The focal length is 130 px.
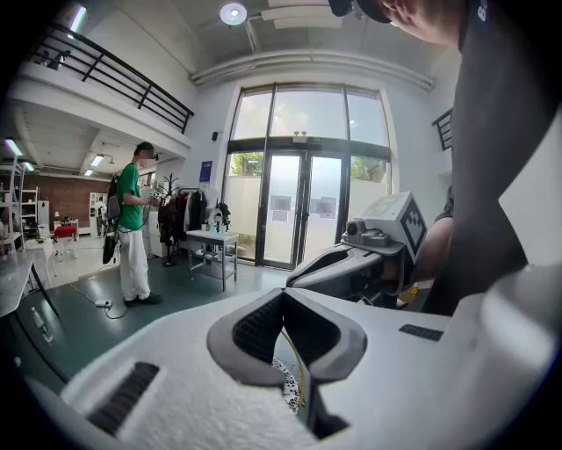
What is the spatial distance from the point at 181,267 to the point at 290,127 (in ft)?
11.97

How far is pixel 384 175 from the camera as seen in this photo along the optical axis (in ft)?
7.48

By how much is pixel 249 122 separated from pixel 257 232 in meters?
2.58

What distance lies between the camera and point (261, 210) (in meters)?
2.71

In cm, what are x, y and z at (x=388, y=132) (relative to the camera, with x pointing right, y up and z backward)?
(235.7, 202.8, -209.9)

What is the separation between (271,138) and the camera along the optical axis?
2.55 meters

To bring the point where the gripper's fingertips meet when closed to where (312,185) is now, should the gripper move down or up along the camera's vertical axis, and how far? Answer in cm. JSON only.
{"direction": "up", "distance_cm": 81.3}

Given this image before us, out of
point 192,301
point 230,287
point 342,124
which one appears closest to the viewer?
point 192,301

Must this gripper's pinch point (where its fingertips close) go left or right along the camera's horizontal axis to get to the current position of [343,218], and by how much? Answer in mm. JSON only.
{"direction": "right", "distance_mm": 1204}

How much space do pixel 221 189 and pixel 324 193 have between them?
2249mm

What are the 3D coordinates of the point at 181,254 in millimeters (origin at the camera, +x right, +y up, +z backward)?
(-2436, -742, -2727)

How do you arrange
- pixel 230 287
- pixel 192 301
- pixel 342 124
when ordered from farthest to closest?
1. pixel 342 124
2. pixel 230 287
3. pixel 192 301

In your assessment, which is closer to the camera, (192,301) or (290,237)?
(192,301)

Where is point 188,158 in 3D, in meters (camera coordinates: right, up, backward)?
(-2.293, 1.606, -2.667)

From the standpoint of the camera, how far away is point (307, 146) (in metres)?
2.46

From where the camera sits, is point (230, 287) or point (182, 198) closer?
point (230, 287)

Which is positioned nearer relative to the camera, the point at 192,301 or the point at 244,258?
the point at 192,301

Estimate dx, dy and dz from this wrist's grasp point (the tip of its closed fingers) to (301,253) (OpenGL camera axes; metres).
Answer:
(0.398, -0.555, -2.549)

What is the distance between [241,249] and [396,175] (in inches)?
141.65

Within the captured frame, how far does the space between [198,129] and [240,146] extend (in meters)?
1.29

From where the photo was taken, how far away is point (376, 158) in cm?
226.1

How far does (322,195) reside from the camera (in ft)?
8.29

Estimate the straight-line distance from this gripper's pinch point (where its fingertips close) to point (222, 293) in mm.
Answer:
2014

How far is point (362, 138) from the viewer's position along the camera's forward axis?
225.9 cm

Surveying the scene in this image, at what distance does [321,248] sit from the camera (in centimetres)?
259.8

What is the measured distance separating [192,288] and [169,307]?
1.579ft

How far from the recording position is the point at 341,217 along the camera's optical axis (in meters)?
2.46
